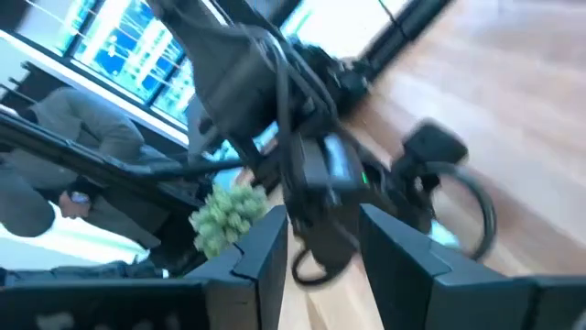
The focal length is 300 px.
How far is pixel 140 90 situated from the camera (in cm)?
302.2

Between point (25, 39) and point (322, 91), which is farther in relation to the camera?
point (25, 39)

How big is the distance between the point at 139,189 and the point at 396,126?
461mm

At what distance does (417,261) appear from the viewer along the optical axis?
0.213 feet

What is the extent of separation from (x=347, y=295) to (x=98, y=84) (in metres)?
3.327

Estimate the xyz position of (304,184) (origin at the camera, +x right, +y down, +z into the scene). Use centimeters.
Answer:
(0.3, 1.0, 17.0)

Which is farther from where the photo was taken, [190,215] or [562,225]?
[190,215]

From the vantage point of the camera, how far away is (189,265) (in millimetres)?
701

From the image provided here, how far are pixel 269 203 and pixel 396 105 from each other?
0.308 meters

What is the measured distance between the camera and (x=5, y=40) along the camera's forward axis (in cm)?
249.1

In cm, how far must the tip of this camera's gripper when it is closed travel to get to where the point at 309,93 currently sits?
12.1

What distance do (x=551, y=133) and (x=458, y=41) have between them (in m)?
0.222

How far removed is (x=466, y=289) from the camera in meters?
0.050

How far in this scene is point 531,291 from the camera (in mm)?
37

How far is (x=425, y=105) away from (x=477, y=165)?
135 mm

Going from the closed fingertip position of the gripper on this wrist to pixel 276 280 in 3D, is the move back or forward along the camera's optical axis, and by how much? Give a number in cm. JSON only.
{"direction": "back", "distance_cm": 3.1}

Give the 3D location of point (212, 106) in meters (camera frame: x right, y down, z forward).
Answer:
(-0.063, -0.044, 0.219)

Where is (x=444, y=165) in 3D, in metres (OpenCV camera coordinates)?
(0.117, -0.001, 0.238)

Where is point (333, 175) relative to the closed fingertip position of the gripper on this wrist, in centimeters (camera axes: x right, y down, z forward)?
(1.0, -1.3, 6.7)

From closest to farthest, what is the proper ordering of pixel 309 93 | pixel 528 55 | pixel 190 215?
pixel 309 93 < pixel 528 55 < pixel 190 215

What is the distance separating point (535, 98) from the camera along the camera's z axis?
33.2 centimetres

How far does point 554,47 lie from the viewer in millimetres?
344

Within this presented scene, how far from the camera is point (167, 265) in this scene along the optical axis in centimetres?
72.3

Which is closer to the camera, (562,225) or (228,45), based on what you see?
(228,45)

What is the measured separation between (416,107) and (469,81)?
77 mm

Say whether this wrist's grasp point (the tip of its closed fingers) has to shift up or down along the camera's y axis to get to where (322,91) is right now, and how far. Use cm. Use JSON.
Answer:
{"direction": "up", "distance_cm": 7.2}

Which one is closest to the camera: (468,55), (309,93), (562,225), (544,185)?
(309,93)
